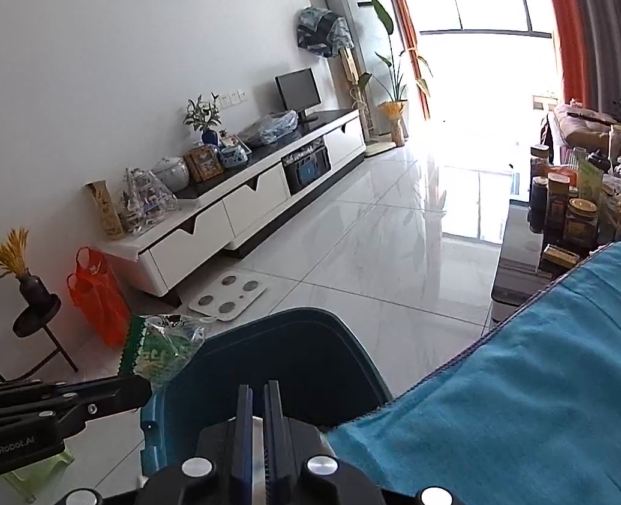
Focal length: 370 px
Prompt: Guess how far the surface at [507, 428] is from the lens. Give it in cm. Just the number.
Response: 16.0

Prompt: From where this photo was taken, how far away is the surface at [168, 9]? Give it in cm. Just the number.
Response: 169.4

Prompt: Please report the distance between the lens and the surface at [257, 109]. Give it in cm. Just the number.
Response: 236.6

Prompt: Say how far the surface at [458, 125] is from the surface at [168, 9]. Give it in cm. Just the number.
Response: 279.8

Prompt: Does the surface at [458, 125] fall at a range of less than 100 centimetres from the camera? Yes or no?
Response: no

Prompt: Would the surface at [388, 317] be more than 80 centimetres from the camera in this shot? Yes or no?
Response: yes

